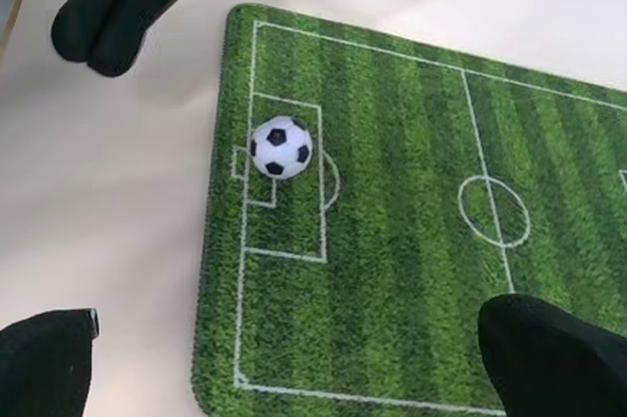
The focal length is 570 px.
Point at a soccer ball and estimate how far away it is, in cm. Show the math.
Location: (280, 142)
Edge pixels: (250, 147), (312, 147)
Size in the image = 312 − 250 = 62 px
True size ≈ 2.2 cm
Distance = focal length × true size ÷ size in the image = 570 × 2.2 ÷ 62 = 20.2 cm
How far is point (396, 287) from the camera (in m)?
0.199
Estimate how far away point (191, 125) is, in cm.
21.8
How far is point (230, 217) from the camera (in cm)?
19.8
